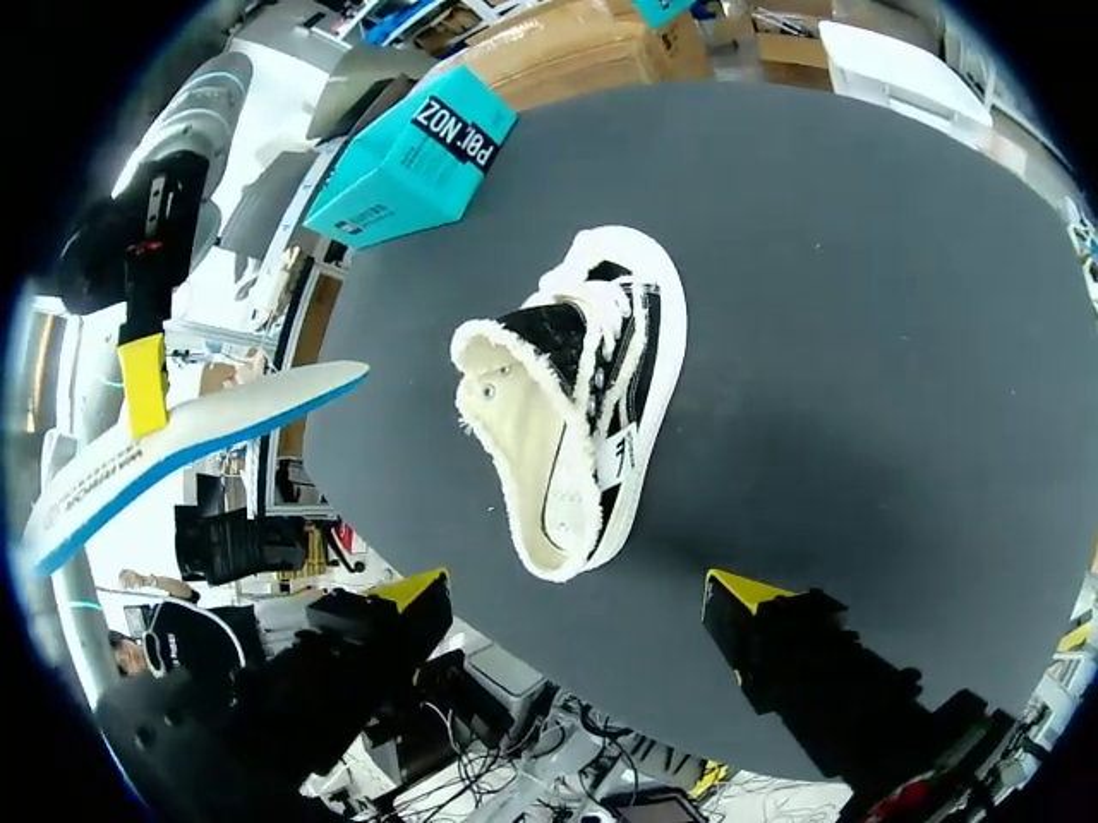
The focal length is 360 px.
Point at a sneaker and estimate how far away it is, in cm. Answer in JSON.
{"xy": [570, 378], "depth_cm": 17.2}
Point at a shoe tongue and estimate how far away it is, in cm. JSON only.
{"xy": [555, 330], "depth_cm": 18.4}
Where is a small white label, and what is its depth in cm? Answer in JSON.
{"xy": [615, 458], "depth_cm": 21.2}
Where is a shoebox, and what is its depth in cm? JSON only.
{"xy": [409, 172], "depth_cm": 30.9}
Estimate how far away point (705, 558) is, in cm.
22.9
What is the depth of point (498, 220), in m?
0.367
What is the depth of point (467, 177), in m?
0.378
